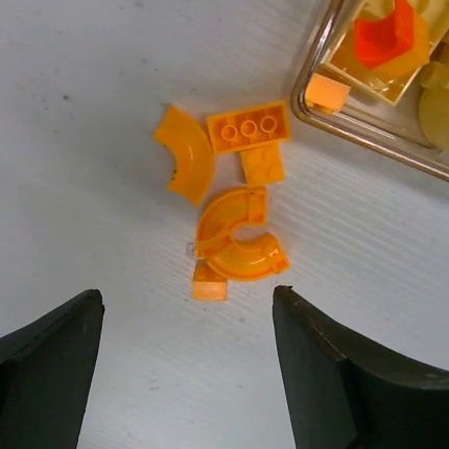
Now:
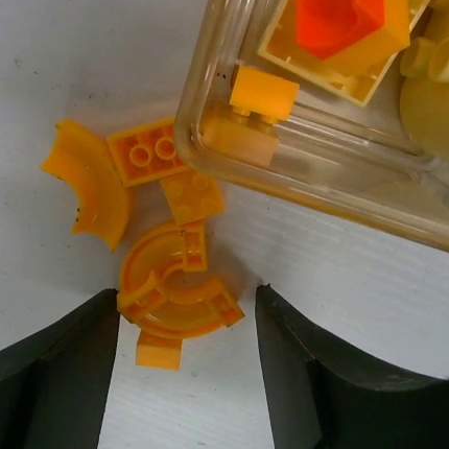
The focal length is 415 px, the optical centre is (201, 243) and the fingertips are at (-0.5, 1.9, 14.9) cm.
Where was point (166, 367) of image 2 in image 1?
[219, 300]
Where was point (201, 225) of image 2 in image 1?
[265, 190]
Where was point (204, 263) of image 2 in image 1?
[264, 220]
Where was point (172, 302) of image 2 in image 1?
[238, 248]
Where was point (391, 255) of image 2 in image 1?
[405, 226]
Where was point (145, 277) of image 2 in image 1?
[219, 227]
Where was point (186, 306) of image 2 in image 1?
[247, 253]
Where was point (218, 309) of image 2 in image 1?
[271, 259]
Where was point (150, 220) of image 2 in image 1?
[226, 184]
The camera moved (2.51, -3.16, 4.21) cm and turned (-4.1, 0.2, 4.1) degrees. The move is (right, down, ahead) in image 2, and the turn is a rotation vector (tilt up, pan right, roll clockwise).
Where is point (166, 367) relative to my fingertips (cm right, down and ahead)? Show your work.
Match in image 1: (219, 300)
Lens distortion: small
With the camera's turn undone = (219, 300) rotated by (4.1, -0.2, -4.1) degrees = (220, 269)
Parallax in y = 269 - 367 = -98 px
Pixels from centre = 269 - 243 = 26 px
Depth = (focal length * move down - pixels from centre * move ahead) / parallax = (415 * (-3.16) - 26 * 4.21) / (-98) = (-1311.4 - 109.46) / (-98) = -1420.86 / (-98) = 14.5 cm
Right of the camera = (x - centre x) * depth / focal length = (166 - 201) * 14.5 / 415 = -1.2 cm
Down from the camera = (y - centre y) * depth / focal length = (367 - 243) * 14.5 / 415 = 4.3 cm
From the fingertips = (right, down, depth) - fingertips = (-1.2, 4.3, 14.5) - (-0.5, 1.9, 14.9) = (-0.7, 2.4, -0.4) cm
If I closed now, would that point be between the fingertips? maybe
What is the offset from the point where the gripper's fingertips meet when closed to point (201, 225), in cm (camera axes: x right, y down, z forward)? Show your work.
Match in image 1: (265, 190)
Lens distortion: small
With the camera's turn undone = (265, 190) rotated by (4.1, -0.2, -4.1) degrees = (259, 155)
Parallax in y = 155 - 225 = -70 px
Pixels from centre = 155 - 243 = -88 px
Depth = (focal length * move down - pixels from centre * move ahead) / parallax = (415 * (-3.16) - (-88) * 4.21) / (-70) = (-1311.4 - (-370.48)) / (-70) = -940.92 / (-70) = 13.4 cm
Right of the camera = (x - centre x) * depth / focal length = (201 - 201) * 13.4 / 415 = 0.0 cm
Down from the camera = (y - centre y) * depth / focal length = (225 - 243) * 13.4 / 415 = -0.6 cm
From the fingertips = (right, down, depth) - fingertips = (0.0, -0.6, 13.4) - (-0.5, 1.9, 14.9) = (0.5, -2.5, -1.5) cm
If I closed now, would that point be between the fingertips? no
